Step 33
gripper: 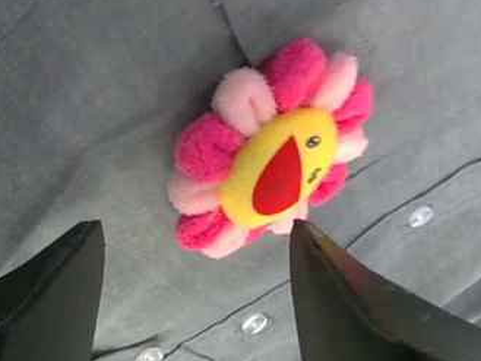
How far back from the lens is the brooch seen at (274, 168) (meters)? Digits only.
0.156
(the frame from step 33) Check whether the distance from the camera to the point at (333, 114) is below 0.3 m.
yes
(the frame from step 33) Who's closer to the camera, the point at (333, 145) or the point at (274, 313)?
point at (333, 145)
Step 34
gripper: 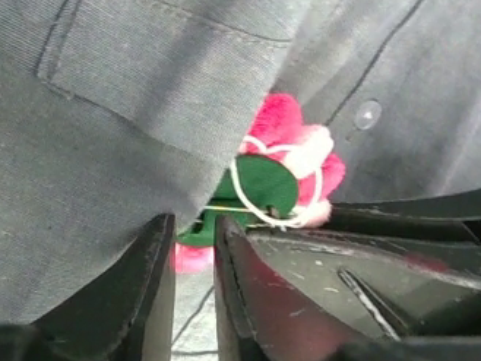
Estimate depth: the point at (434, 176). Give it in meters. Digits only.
0.263
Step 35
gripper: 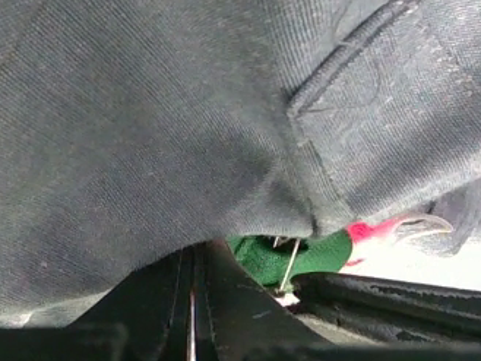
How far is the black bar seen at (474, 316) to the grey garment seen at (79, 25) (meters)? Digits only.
0.100
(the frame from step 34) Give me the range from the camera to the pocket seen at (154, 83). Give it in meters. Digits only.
0.128
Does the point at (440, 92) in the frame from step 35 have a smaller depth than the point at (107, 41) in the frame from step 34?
yes
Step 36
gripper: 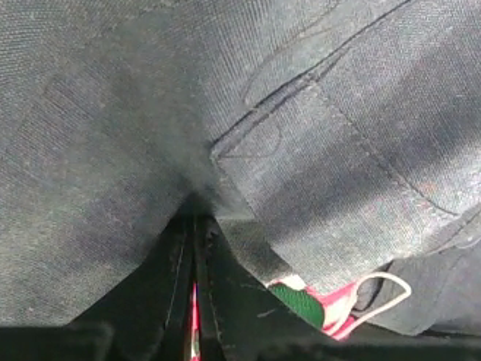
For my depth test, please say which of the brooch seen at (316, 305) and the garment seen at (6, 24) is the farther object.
brooch
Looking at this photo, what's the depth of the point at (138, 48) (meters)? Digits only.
0.101
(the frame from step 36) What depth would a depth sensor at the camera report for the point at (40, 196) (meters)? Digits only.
0.119
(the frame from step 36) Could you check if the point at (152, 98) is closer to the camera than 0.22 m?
yes
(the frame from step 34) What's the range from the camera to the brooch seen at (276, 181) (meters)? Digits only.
0.163
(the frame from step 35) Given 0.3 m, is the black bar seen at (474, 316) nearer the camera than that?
yes
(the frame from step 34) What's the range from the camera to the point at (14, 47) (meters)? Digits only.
0.111
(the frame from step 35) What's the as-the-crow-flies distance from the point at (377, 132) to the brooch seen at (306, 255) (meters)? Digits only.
0.057
